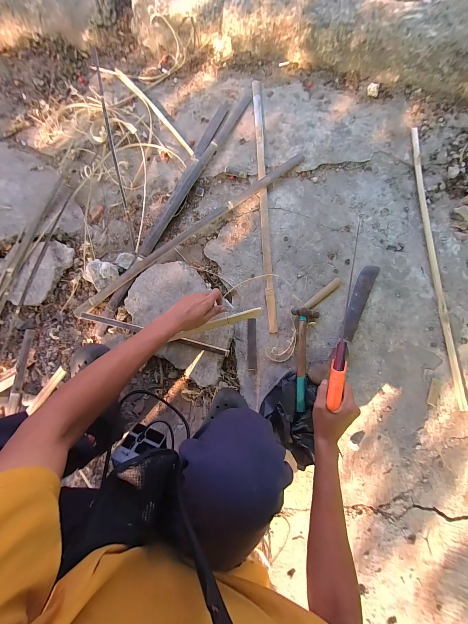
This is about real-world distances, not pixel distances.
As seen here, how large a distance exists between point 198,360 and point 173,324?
0.200 meters

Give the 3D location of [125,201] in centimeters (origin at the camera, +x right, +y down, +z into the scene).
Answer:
(-35.7, -36.4, 80.6)

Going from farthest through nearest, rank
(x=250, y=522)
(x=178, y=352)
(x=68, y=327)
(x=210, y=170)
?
(x=210, y=170) > (x=68, y=327) > (x=178, y=352) > (x=250, y=522)

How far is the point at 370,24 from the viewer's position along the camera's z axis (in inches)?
32.17

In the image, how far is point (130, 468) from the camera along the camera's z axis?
0.318 metres

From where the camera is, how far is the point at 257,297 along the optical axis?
74.1 cm

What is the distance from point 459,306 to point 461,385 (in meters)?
0.236

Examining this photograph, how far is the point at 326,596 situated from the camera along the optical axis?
389mm

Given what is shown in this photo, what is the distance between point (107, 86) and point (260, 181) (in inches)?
27.34

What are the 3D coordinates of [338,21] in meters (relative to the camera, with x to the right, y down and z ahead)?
(0.352, -0.977, 0.819)

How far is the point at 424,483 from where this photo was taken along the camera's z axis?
2.136 ft

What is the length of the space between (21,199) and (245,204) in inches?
28.36

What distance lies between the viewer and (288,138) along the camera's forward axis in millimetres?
846

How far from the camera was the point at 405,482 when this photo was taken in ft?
2.145

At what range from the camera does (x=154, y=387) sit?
0.704 metres

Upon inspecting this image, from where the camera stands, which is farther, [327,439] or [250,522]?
[327,439]

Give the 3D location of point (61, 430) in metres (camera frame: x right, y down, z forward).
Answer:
(-0.215, 0.148, 0.303)

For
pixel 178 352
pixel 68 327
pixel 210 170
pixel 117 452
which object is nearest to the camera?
pixel 117 452

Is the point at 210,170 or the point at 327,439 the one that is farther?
the point at 210,170

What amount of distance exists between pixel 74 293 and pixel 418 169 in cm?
119.5

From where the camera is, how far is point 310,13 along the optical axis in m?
0.832

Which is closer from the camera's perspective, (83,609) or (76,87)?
(83,609)

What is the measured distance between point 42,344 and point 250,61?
121.6 cm
